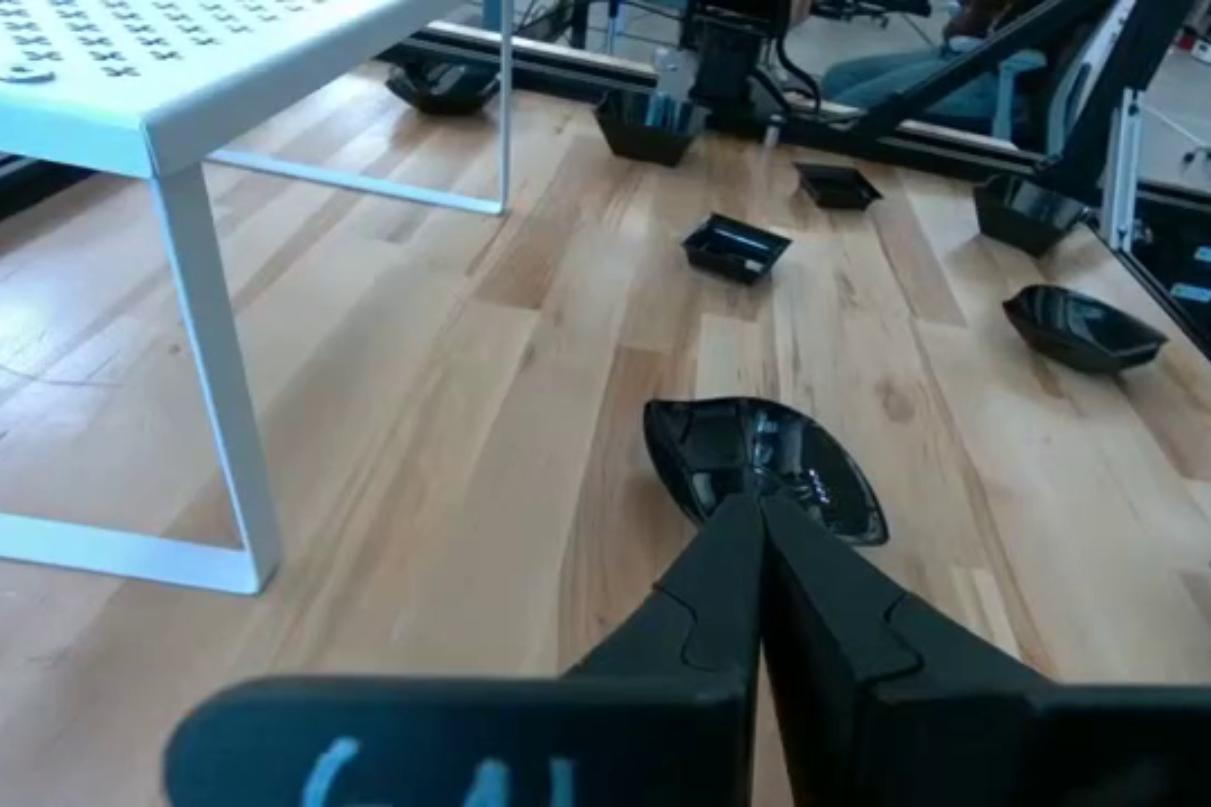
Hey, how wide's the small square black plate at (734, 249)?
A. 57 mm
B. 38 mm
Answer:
A
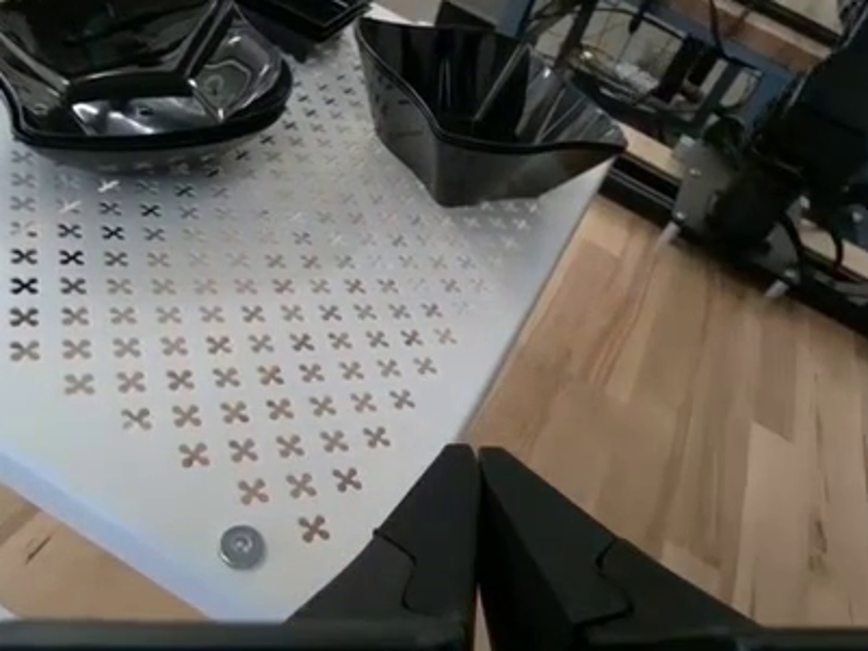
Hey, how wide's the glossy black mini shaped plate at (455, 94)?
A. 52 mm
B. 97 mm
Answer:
B
